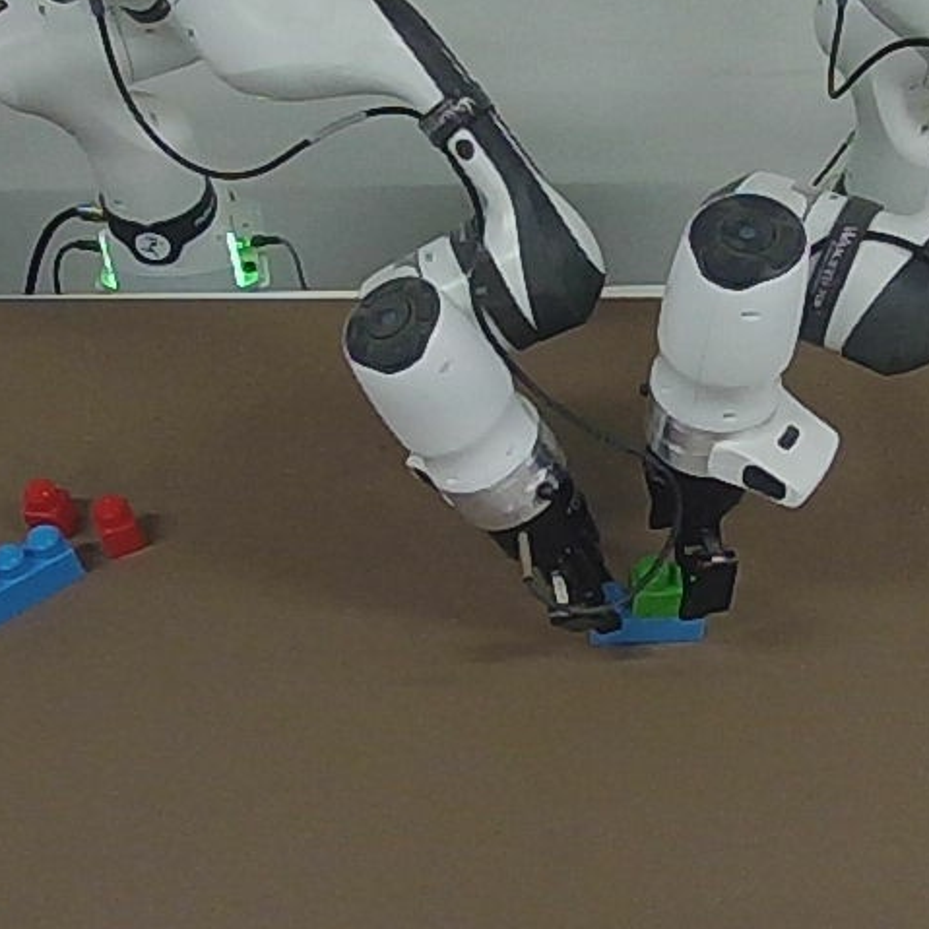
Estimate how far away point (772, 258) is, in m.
0.689
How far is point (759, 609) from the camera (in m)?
1.028
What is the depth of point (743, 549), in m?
1.062
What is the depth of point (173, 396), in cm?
115.4
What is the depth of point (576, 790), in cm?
92.7
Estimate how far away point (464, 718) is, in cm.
96.3
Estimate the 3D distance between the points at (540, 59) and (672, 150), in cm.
26.5
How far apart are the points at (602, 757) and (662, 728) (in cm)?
5.6
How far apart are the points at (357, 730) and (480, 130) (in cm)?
46.9
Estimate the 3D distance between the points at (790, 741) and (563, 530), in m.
0.266
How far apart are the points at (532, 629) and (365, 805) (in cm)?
20.5
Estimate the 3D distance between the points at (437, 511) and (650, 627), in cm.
22.6
